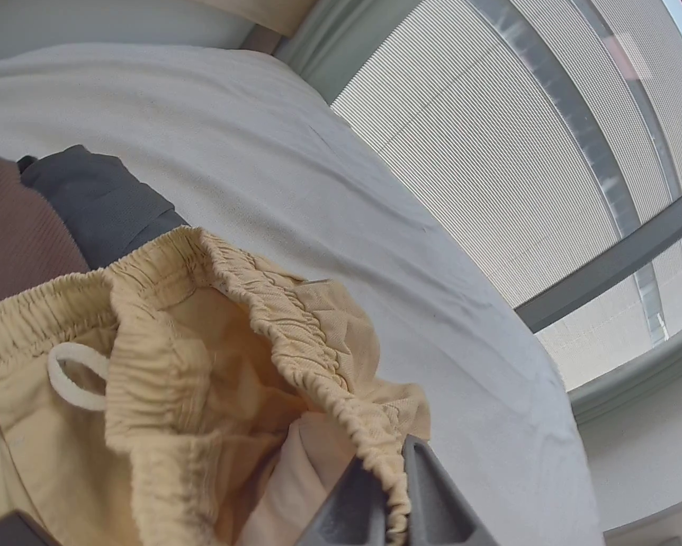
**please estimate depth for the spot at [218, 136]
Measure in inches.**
Roughly 13.9 in

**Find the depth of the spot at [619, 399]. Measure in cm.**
Roughly 107.7 cm

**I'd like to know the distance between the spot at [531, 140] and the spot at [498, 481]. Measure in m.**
Roughly 1.131 m

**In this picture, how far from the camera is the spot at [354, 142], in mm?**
Roughly 803 mm

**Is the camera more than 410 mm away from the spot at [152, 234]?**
No

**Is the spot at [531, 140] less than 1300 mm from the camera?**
Yes

